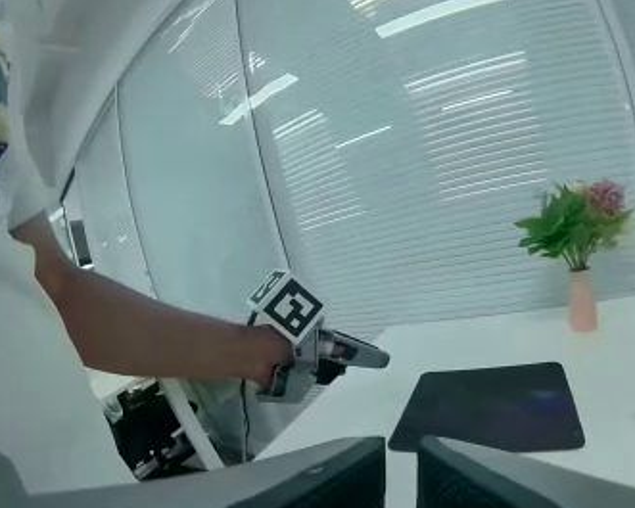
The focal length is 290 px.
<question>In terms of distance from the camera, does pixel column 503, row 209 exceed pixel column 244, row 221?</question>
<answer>No</answer>
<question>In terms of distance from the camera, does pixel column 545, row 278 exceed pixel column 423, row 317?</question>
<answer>No</answer>
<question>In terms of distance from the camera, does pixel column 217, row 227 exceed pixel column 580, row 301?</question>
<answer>Yes</answer>
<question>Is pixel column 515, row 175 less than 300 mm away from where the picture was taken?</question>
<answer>No</answer>
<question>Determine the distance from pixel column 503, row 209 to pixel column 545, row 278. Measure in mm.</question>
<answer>216 mm</answer>
